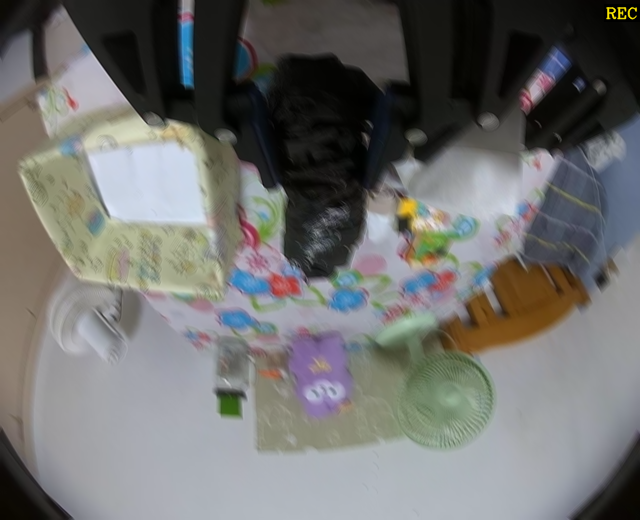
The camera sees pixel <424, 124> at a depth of 6.9 cm.
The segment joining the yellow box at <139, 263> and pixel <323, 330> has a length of 41.2 cm.
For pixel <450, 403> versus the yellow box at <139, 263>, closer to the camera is the yellow box at <139, 263>.
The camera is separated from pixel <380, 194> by 21.8 cm.
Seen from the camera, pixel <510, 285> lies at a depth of 73.6 cm.
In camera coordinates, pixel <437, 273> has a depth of 40.7 cm.
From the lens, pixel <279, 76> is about 7.8 cm away.
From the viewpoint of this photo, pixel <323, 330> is 52.5 cm away.
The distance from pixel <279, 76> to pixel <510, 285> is 101.5 cm.
